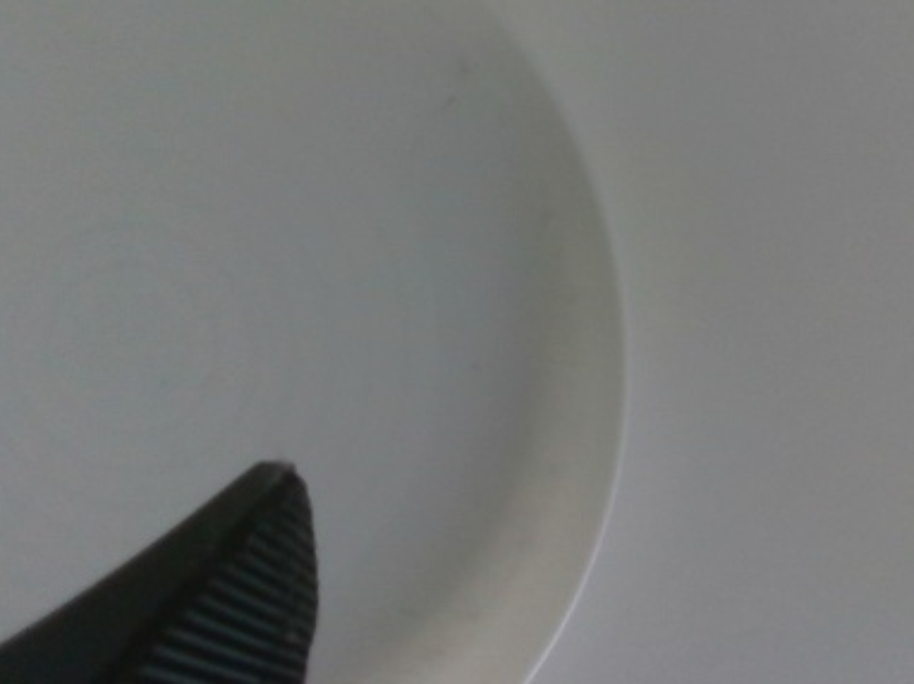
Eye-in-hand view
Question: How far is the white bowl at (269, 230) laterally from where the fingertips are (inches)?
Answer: left 2.6 in

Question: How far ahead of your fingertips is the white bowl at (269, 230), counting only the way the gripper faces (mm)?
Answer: 95 mm

